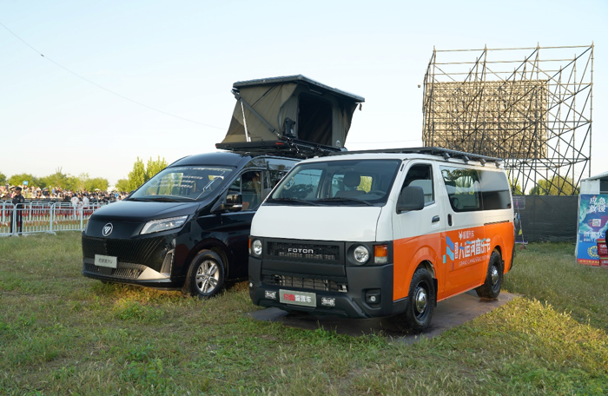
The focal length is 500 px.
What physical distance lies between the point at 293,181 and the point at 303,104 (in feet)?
17.5

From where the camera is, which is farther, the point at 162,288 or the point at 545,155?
the point at 545,155

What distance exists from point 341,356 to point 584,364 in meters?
2.24

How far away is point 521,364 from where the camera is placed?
4473mm

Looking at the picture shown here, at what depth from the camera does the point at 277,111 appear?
988 centimetres

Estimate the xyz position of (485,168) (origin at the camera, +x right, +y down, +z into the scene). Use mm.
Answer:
(2856, -473, 7859)

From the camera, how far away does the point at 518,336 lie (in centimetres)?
551

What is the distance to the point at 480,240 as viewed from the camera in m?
7.23

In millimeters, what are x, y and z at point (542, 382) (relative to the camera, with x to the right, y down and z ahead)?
(1932, 1496, 4039)

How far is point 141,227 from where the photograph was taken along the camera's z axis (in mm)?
6820

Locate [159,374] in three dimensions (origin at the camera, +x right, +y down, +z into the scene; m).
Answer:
(-1.21, 1.47, 4.16)

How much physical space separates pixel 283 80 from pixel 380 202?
5326 mm

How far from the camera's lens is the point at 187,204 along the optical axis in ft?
23.9

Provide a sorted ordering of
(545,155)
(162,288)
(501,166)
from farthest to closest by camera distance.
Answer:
(545,155) > (501,166) > (162,288)

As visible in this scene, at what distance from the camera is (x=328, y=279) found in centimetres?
520

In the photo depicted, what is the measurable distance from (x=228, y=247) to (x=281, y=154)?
2569mm

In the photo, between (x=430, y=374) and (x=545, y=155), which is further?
(x=545, y=155)

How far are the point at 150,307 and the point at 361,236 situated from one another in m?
3.08

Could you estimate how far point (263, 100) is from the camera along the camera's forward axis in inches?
403

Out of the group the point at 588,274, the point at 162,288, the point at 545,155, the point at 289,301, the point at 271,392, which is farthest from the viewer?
the point at 545,155

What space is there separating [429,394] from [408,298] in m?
1.73

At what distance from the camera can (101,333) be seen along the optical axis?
5.38 m

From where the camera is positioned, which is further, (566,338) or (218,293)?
(218,293)
